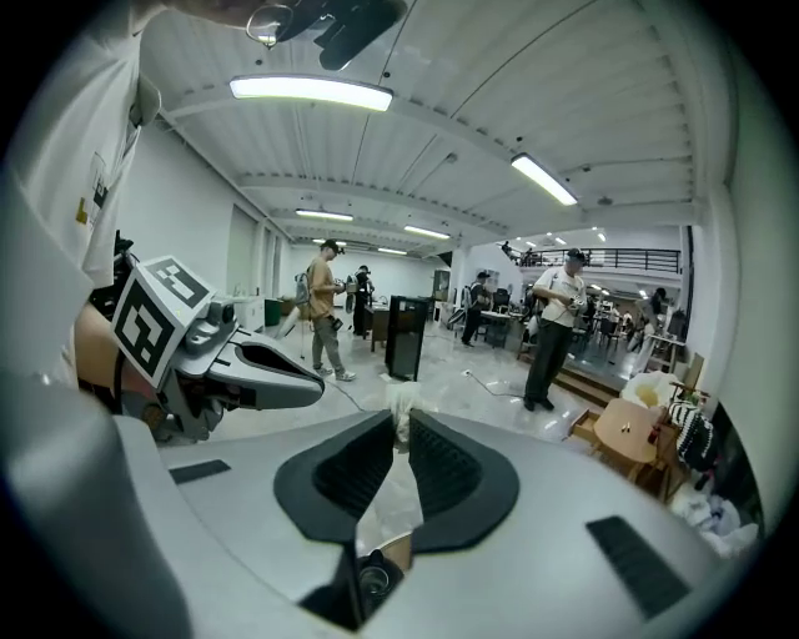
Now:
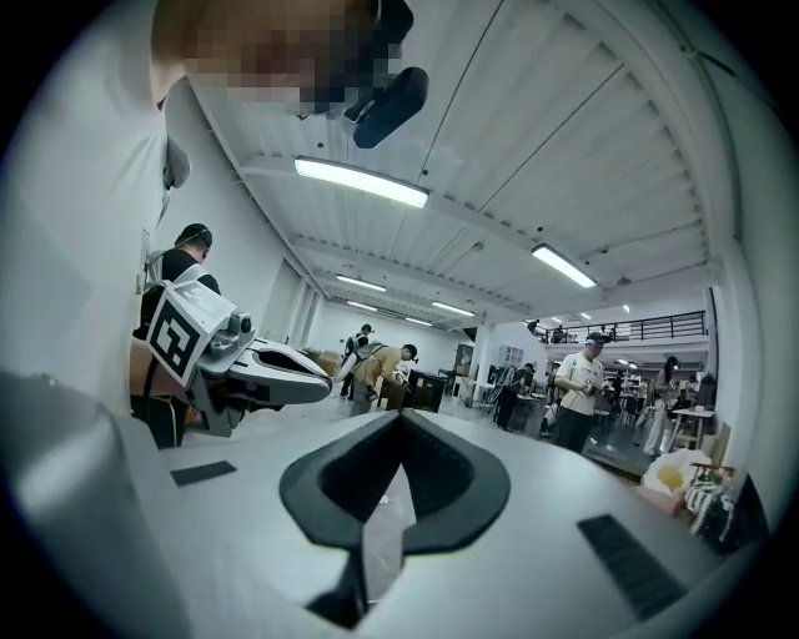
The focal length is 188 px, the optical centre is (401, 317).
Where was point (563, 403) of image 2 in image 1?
[545, 315]
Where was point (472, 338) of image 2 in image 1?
[448, 263]
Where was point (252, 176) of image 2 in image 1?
[183, 118]
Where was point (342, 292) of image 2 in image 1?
[306, 231]
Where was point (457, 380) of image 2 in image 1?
[437, 305]
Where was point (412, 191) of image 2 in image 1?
[372, 92]
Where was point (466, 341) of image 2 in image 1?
[442, 266]
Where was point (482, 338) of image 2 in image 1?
[458, 262]
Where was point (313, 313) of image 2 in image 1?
[279, 261]
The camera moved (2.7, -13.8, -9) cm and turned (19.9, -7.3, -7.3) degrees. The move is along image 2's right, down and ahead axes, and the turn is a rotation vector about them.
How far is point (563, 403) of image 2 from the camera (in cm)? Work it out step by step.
In image 1: (545, 315)
Lens distortion: too large to triangulate
Depth by eye ≈ 147.4 cm
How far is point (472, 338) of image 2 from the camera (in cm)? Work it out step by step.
In image 1: (448, 263)
Lens distortion: small
Corrected for the turn = (448, 263) rotated by (-19.9, 7.3, 7.3) degrees = (475, 337)
Disparity in x = 475 − 472 = 3 px, too small to triangulate
Depth by eye ≈ 505.4 cm
